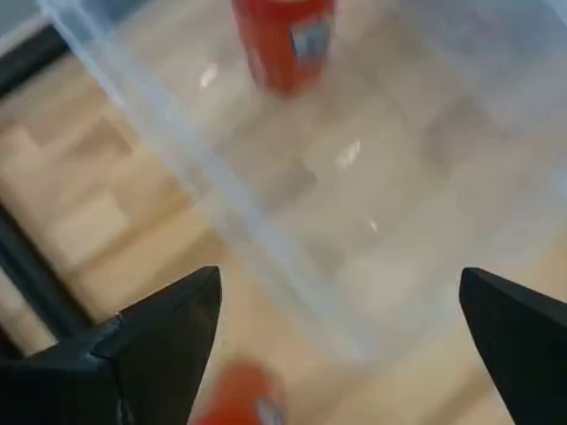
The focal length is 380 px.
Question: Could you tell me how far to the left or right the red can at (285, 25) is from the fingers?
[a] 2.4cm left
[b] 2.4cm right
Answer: a

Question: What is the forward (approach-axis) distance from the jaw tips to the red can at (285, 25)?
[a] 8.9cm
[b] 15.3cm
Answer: b

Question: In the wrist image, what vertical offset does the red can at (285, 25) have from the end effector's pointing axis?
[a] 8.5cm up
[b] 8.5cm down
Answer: a

